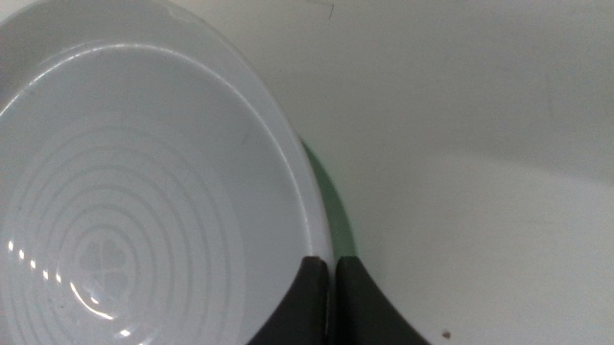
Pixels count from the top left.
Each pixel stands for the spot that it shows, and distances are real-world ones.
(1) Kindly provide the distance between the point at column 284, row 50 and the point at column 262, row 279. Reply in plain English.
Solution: ~10.7 cm
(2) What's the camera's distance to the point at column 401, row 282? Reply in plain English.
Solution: Somewhere near 17.2 cm.
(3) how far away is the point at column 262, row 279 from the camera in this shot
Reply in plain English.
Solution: 15.5 cm from the camera.
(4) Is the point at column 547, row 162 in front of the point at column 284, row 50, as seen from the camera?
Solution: Yes
